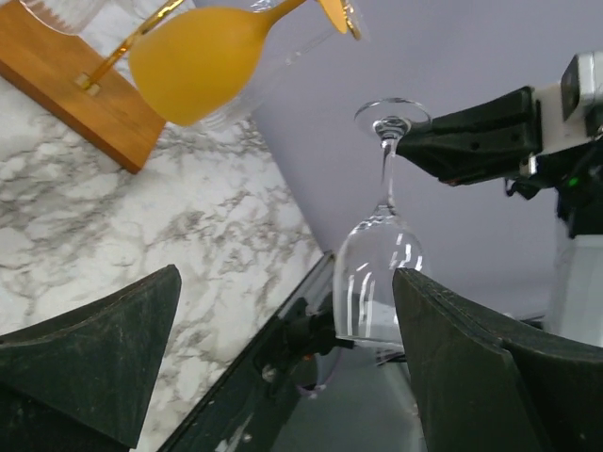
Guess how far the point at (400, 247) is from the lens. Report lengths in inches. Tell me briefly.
About 11.3 in.
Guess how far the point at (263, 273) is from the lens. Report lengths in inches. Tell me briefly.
About 25.8 in.
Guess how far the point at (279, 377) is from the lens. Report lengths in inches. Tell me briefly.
About 23.0 in.
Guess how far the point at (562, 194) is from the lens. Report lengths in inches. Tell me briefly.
About 15.1 in.
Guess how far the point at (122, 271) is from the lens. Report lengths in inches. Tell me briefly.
About 17.0 in.
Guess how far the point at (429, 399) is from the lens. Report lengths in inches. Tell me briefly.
About 4.2 in.
